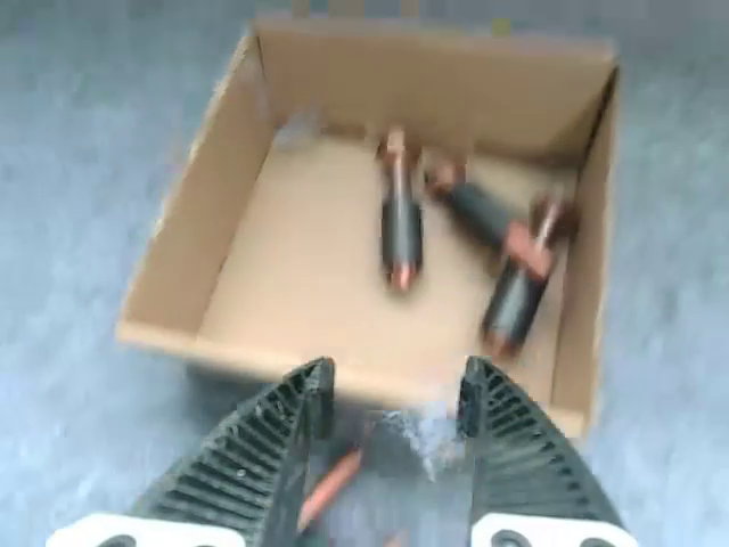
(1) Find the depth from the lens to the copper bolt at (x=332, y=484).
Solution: 18.8 cm
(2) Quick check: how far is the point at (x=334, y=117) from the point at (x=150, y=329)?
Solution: 12.7 cm
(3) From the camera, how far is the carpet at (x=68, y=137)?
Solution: 27.6 cm
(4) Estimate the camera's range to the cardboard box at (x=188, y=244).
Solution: 20.2 cm
